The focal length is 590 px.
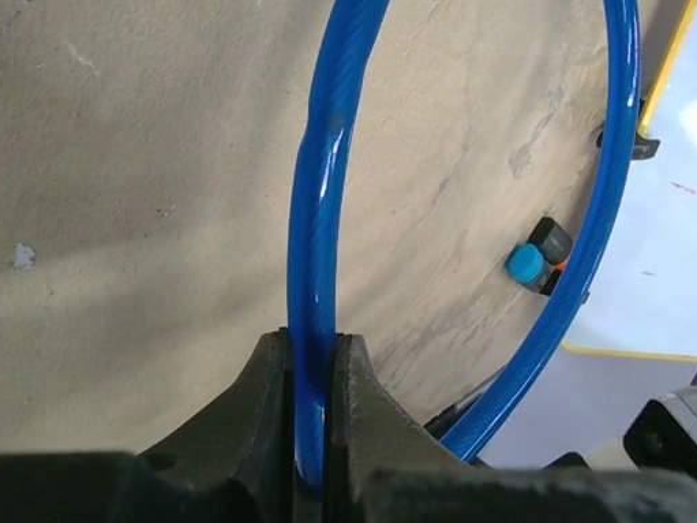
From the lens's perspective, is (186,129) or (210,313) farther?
(210,313)

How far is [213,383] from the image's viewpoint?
0.709ft

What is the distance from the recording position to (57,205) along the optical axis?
5.07 inches

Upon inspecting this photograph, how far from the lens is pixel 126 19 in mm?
117

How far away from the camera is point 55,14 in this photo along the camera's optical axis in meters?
0.107

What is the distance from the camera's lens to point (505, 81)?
0.864 ft

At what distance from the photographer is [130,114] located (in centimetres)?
13.0

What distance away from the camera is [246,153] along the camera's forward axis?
165 mm

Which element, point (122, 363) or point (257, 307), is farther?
point (257, 307)

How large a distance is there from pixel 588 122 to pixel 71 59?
0.356 metres

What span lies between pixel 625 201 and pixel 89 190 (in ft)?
1.355

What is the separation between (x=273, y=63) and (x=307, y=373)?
85 mm

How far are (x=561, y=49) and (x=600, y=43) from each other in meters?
0.056

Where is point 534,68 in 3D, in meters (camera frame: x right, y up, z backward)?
(0.090, 0.093, -0.280)

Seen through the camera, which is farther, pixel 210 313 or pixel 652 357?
pixel 652 357

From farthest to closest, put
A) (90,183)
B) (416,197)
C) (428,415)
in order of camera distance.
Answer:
(428,415), (416,197), (90,183)

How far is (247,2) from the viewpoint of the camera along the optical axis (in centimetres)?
13.7

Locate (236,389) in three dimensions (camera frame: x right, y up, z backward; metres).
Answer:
(-0.019, -0.022, -0.102)

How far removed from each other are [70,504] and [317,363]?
8.6 cm

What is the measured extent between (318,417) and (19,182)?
0.080 meters

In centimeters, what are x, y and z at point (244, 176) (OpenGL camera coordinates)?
(-3.0, 2.4, -16.9)

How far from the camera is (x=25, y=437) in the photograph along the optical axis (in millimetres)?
160

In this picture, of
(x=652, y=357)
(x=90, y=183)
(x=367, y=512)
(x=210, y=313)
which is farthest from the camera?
(x=652, y=357)
